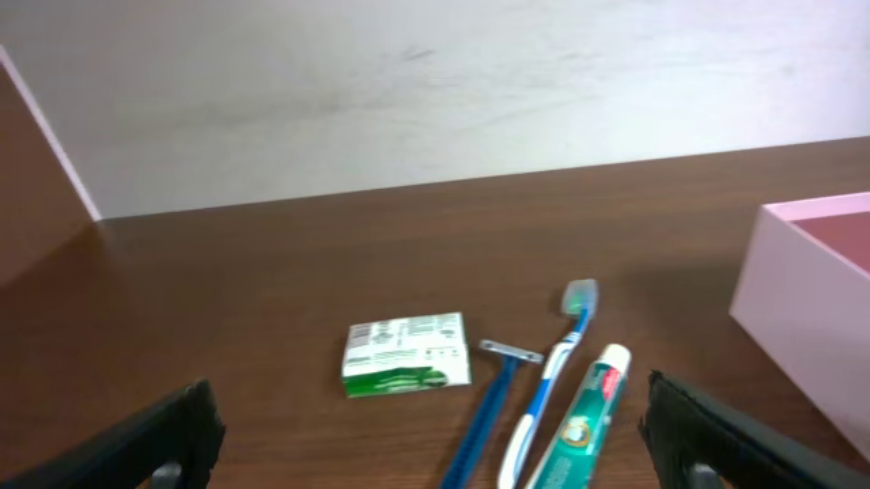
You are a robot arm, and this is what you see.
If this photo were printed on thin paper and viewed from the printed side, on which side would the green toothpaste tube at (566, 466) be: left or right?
right

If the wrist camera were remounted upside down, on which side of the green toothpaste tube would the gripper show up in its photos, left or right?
right

